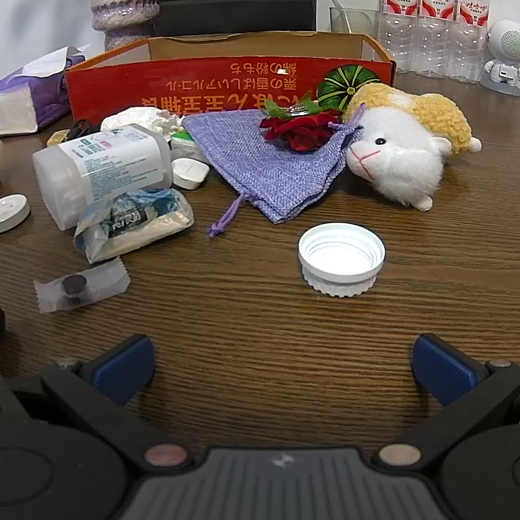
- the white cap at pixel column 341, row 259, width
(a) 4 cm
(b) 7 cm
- (a)
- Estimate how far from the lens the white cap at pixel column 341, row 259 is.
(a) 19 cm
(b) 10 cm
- (a)
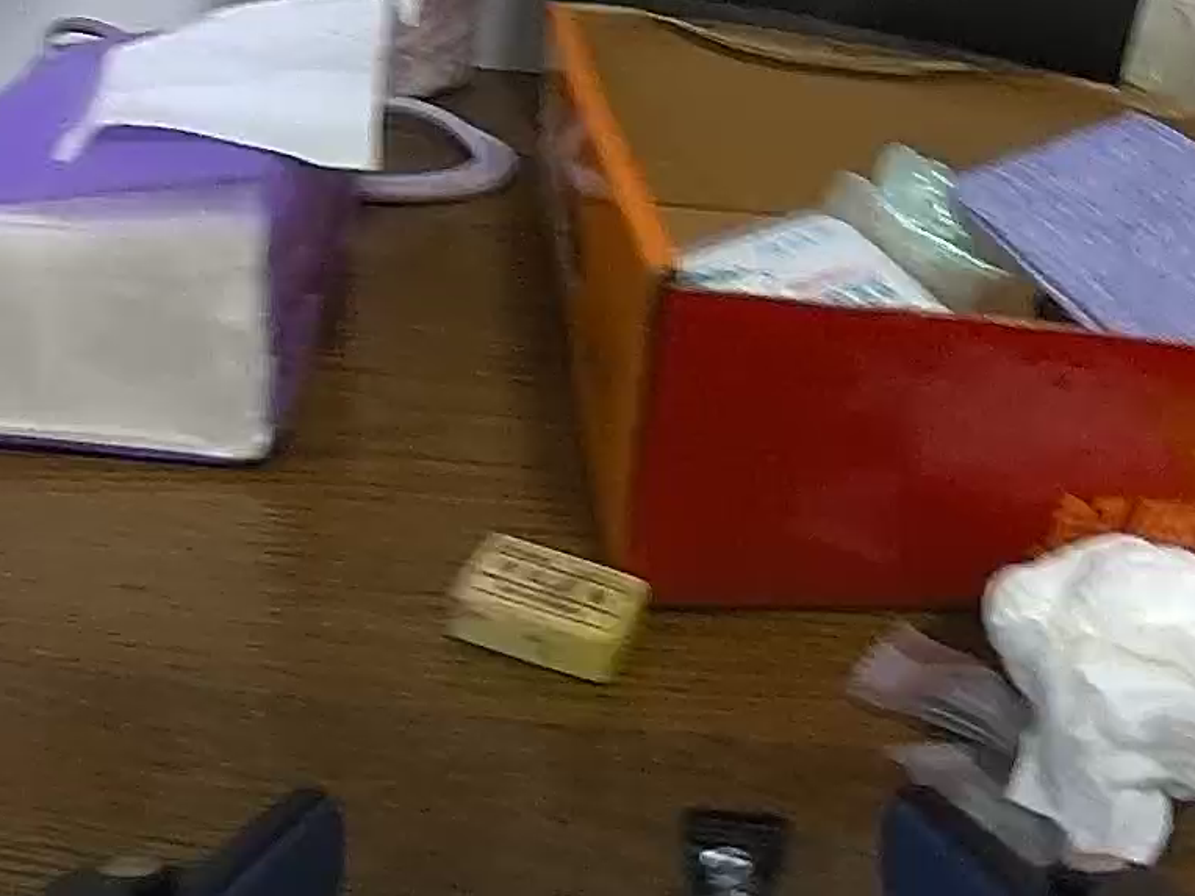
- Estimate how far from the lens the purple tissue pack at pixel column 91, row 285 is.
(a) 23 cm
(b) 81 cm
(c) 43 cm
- (a)
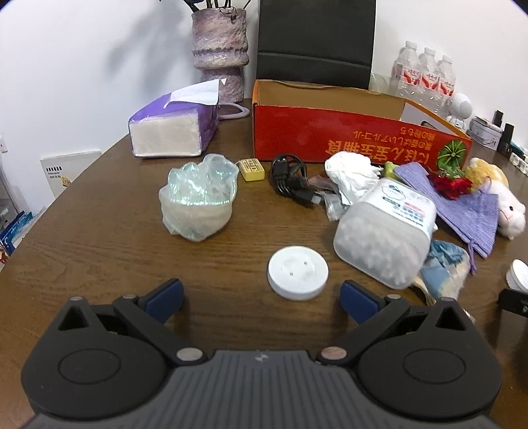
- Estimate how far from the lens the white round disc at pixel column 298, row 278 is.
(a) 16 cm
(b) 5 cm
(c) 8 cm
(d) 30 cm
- (a)
